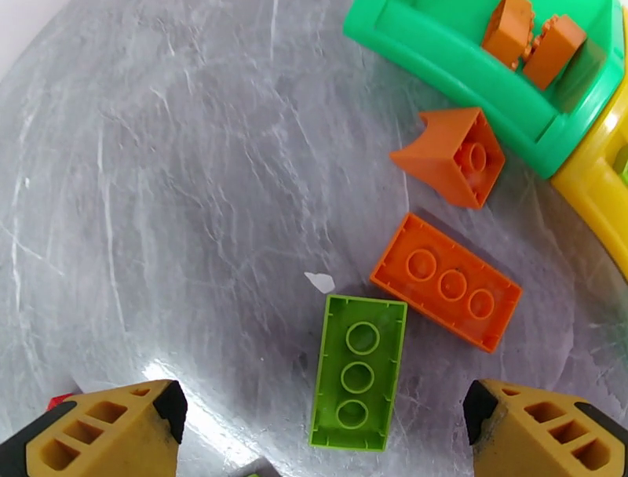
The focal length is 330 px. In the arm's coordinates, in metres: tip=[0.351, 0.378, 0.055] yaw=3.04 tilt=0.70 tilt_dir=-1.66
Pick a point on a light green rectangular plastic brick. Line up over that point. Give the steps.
Light green rectangular plastic brick: pixel (363, 329)
Going straight down, the gripper lands at: (329, 381)
Gap right in the picture ≈ 0.013 m
Gap up in the picture ≈ 0.021 m
Picture right, in the arm's axes = (cos(yaw), sin(yaw)) = (cos(3.04), sin(3.04)) = (-0.995, 0.101)
Picture up, in the arm's axes = (-sin(yaw), cos(yaw)) = (-0.101, -0.995)
Move = gap right * picture right + gap up * picture up = 0.013 * (-0.995, 0.101) + 0.021 * (-0.101, -0.995) = (-0.015, -0.020) m
Goal = tip + move = (0.351, 0.378) + (-0.015, -0.020) = (0.336, 0.358) m
Distance to move = sqrt((-0.015)^2 + (-0.020)^2) = 0.025 m
Already lined up (within 0.02 m)? 0.025 >= 0.02, so no
